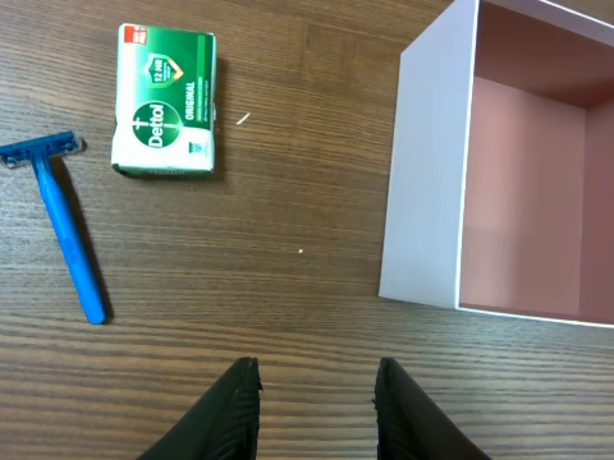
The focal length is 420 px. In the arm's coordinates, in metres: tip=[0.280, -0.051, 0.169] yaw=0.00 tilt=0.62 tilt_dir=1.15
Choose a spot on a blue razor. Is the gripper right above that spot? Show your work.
Blue razor: at (33, 151)
Spot straight below the gripper: (238, 310)
Offset right in the image: about -0.119 m
Offset up in the image: about 0.092 m
Image right, in the arm's axes = (cos(yaw), sin(yaw)) = (cos(0.00), sin(0.00)) = (1.000, 0.000)
Image up, in the arm's axes = (-sin(yaw), cos(yaw)) = (0.000, 1.000)
Move = offset right * image right + offset up * image up = -0.119 * (1.000, 0.000) + 0.092 * (0.000, 1.000) = (-0.119, 0.092) m
New position = tip + move = (0.280, -0.051) + (-0.119, 0.092) = (0.161, 0.041) m
Distance to move = sqrt((-0.119)^2 + 0.092^2) = 0.150 m
Lined up (within 0.02 m)? 0.150 >= 0.02, so no
